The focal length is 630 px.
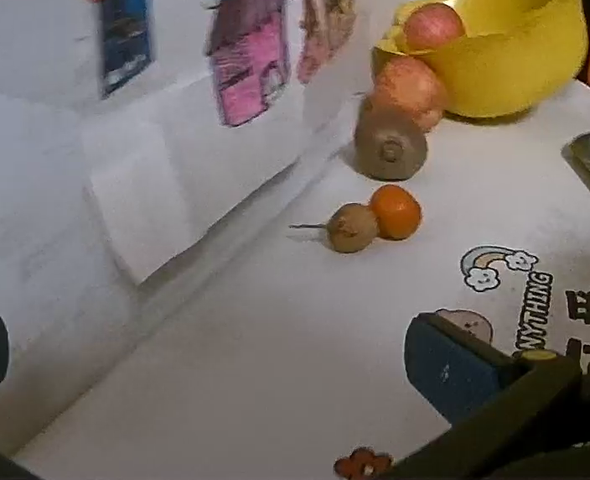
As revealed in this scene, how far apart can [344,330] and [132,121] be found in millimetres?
141

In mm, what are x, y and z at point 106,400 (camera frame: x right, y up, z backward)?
(-78, -69, -249)

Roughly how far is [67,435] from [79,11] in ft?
0.541

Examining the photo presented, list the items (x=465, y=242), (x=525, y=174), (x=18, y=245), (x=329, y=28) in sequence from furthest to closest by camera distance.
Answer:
(x=525, y=174), (x=329, y=28), (x=465, y=242), (x=18, y=245)

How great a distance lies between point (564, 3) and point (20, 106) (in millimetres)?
444

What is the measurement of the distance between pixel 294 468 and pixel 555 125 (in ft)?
1.517

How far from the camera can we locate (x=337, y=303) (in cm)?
32.0

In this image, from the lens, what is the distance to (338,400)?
260 millimetres

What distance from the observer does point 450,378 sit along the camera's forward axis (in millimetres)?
125

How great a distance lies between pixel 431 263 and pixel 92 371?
0.198m

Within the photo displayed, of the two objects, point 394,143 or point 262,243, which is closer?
point 262,243

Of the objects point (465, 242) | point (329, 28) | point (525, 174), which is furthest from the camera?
point (525, 174)

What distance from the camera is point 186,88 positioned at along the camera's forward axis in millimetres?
276

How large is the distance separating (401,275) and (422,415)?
0.348 feet

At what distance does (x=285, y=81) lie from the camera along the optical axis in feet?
1.173

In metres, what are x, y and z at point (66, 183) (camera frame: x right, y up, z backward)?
(-0.085, 0.020, -0.220)

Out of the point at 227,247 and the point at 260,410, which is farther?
the point at 227,247

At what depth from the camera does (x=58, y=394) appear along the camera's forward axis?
0.780 ft

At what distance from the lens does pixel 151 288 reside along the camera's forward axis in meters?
0.285

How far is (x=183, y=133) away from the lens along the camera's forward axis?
0.277 m

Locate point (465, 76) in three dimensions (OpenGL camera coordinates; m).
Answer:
(0.150, 0.136, -0.509)

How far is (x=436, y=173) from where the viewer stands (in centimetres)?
46.5
